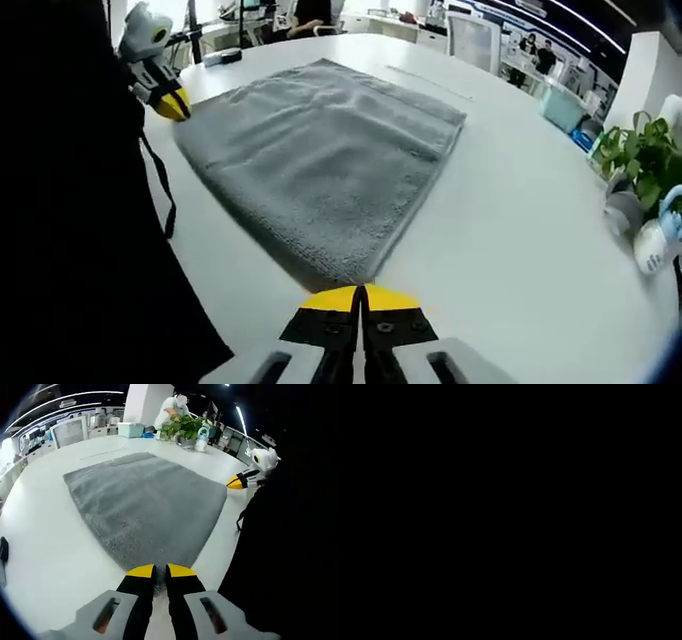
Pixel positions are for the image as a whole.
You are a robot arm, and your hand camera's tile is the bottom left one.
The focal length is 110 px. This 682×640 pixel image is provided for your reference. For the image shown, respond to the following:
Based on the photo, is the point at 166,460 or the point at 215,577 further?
the point at 166,460

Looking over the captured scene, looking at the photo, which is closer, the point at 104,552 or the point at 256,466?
the point at 104,552

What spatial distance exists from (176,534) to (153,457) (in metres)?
0.34

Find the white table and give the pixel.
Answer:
(48, 544)

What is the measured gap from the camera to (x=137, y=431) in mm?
715

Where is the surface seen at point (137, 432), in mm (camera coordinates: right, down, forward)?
(-220, -659, 723)

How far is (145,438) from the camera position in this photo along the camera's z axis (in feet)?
2.53

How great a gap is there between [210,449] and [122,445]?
3.211 ft

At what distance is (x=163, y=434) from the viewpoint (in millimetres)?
723

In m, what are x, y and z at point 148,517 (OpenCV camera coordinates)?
(-0.026, 0.006, 0.180)

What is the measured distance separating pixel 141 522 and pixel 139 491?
0.266 ft

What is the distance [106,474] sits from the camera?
25.0 centimetres

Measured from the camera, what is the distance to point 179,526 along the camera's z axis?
0.18 m

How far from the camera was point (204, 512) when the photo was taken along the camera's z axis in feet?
0.72

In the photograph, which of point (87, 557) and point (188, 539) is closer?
point (87, 557)

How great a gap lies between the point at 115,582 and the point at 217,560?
0.15 metres

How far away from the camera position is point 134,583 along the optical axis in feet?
0.24

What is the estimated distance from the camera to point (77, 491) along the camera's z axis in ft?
0.61
